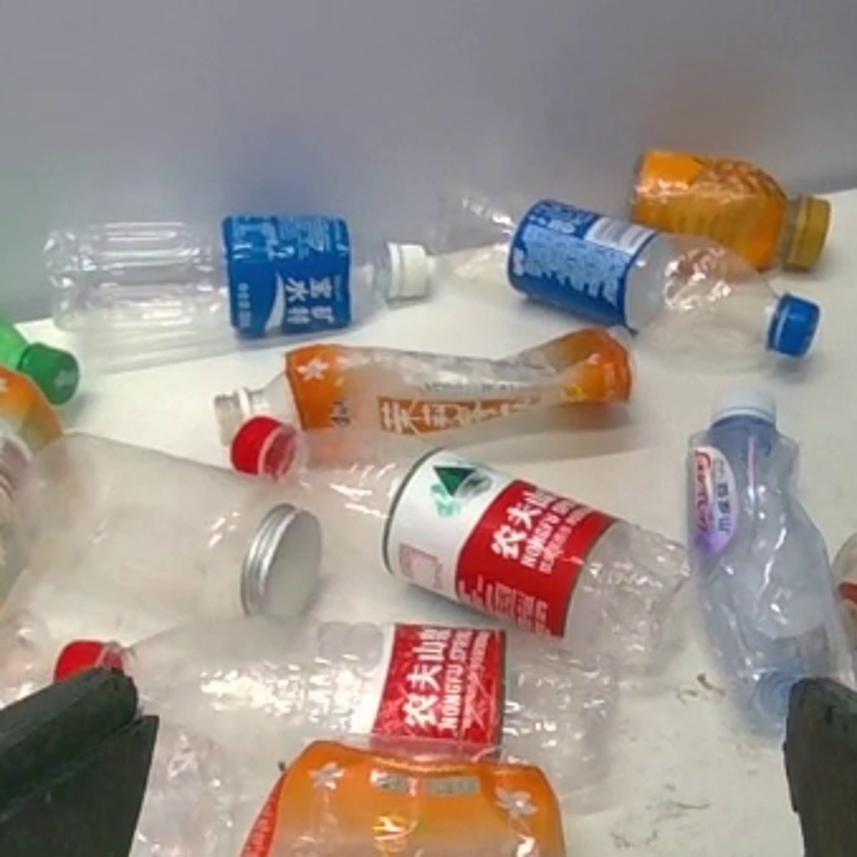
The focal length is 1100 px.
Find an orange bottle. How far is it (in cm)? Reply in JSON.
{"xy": [706, 195], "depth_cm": 62.4}
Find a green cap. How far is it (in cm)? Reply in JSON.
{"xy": [44, 365], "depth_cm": 58.0}
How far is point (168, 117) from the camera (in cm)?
58.8
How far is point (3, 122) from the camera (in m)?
0.572
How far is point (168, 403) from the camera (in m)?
0.608
